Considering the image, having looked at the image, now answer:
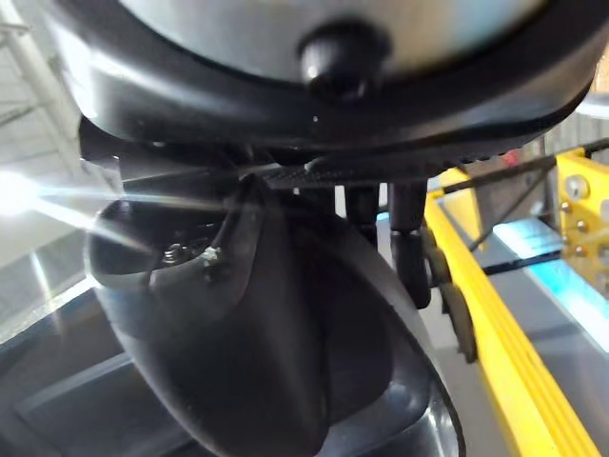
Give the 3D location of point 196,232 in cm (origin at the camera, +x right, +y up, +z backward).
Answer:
(-2.4, 0.0, -6.1)

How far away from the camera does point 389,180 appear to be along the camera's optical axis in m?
0.077

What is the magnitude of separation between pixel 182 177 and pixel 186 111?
0.015 m

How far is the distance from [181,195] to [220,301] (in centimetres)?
2.4

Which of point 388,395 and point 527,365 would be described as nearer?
point 388,395

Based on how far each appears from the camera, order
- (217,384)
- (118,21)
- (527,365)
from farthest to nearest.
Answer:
(527,365) → (217,384) → (118,21)

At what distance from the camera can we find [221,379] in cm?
6.3

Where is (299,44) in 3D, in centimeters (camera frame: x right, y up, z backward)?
(-0.2, 2.8, -4.3)

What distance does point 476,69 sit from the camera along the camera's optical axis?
4.8 centimetres

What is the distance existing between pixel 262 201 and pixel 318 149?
19 mm

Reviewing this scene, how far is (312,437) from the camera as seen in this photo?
7.8 centimetres

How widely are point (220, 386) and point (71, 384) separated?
0.065 meters

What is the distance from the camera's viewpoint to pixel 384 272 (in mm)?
94

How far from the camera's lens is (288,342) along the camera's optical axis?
6.9cm

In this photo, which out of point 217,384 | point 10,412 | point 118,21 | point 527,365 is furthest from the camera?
point 527,365

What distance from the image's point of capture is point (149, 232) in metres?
0.062

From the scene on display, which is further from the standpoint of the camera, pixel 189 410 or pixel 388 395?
pixel 388 395

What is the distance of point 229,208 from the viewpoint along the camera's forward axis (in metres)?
0.062

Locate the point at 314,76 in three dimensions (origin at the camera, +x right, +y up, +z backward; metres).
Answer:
(0.001, 0.024, -0.045)

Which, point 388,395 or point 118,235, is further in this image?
point 388,395

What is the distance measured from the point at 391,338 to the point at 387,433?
0.047 metres

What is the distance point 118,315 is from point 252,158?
1.61 inches

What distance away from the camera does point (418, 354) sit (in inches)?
3.57
